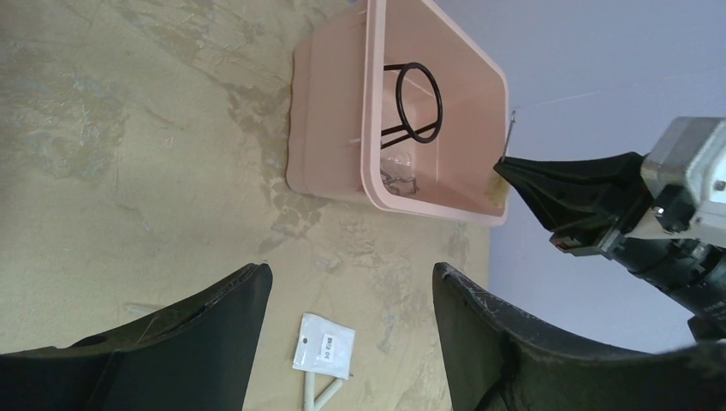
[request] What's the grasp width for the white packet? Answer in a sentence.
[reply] Width-wise, the white packet comes in at 6 centimeters.
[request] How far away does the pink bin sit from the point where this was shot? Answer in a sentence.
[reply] From where the picture was taken, the pink bin is about 40 centimeters away.
